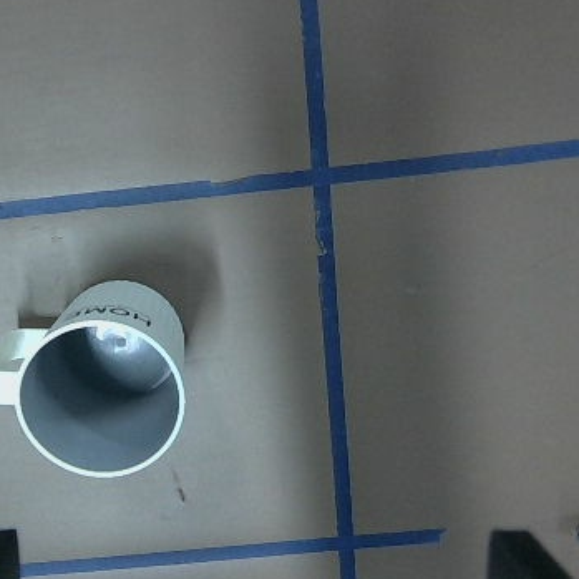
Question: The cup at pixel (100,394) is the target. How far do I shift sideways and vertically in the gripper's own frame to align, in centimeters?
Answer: Left by 6.6 cm and down by 4.8 cm.

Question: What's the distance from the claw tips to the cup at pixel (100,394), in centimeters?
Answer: About 31.3 cm.

